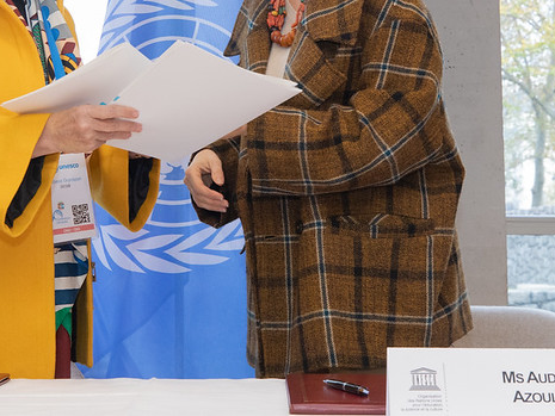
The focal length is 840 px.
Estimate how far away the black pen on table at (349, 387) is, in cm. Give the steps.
Endpoints: (323, 381), (369, 393)
Physical size ≈ 7.0 cm
Size in pixels = √((369 - 323)² + (393 - 381)²) = 48 px
Depth = focal length · physical size / size in pixels = 840 · 7.0 / 48 = 122.5 cm
